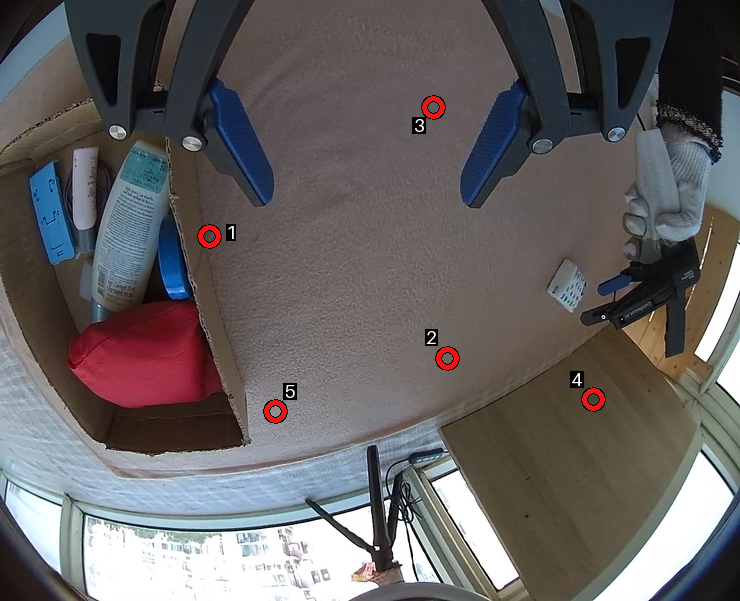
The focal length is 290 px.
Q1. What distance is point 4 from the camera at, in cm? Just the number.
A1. 38

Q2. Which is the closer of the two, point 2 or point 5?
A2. point 5

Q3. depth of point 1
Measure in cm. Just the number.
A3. 18

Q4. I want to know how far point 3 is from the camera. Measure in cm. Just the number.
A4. 19

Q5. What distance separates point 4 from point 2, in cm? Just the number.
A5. 36

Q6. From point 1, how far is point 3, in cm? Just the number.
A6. 19

